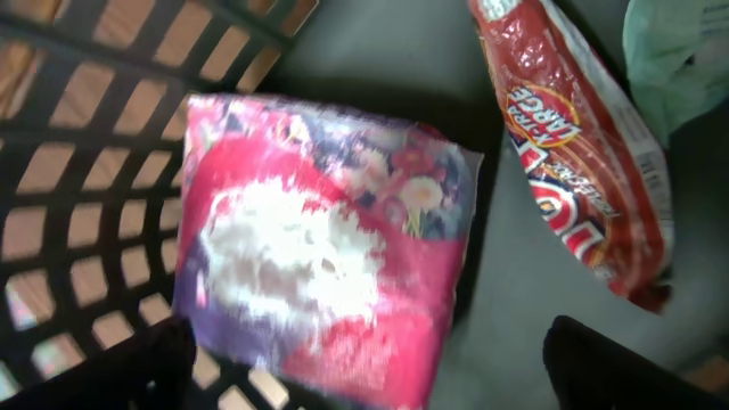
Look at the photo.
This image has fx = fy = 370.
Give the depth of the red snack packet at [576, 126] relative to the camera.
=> ~14.6 cm
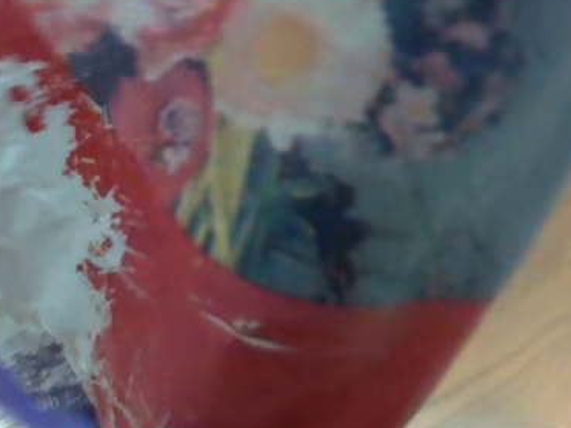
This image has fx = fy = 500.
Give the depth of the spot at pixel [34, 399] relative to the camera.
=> ~13.6 cm
